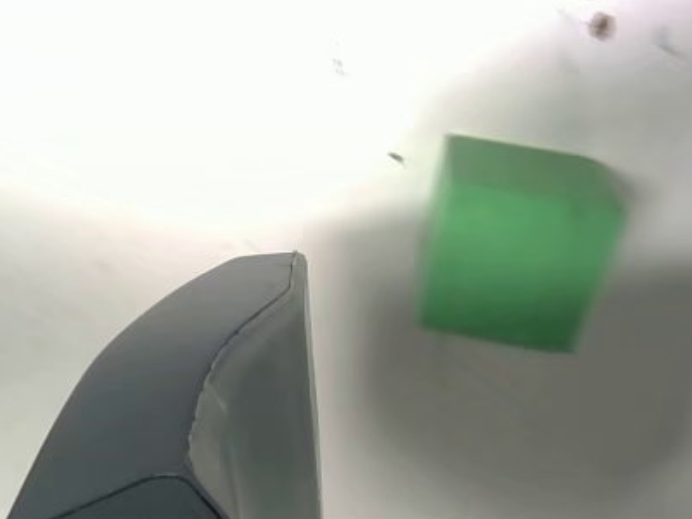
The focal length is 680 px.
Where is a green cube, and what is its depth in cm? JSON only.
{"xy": [528, 222], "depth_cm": 15.5}
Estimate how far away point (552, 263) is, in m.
0.16
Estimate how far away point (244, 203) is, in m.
0.21
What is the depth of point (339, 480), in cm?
25.6
